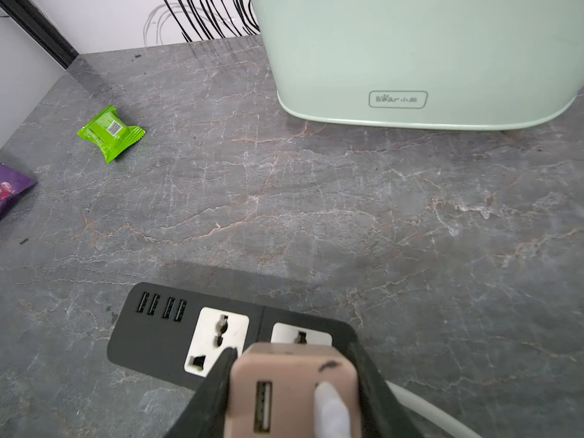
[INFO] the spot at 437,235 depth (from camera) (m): 0.171
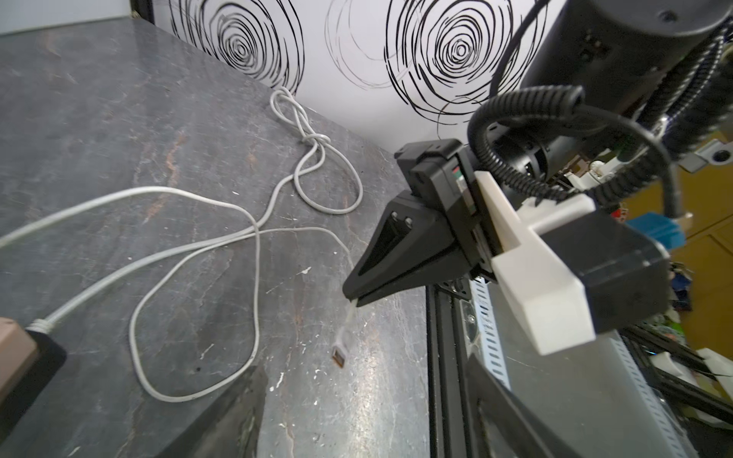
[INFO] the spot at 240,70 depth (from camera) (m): 0.640
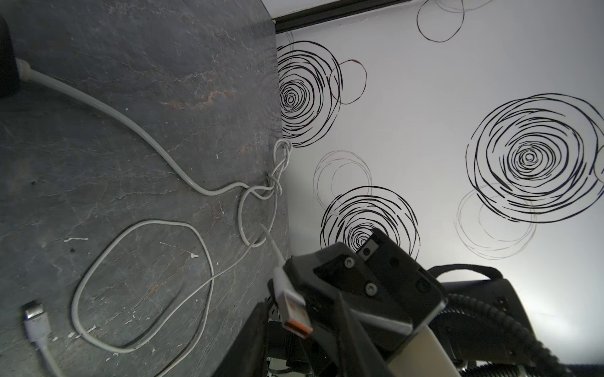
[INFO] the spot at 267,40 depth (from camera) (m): 0.581
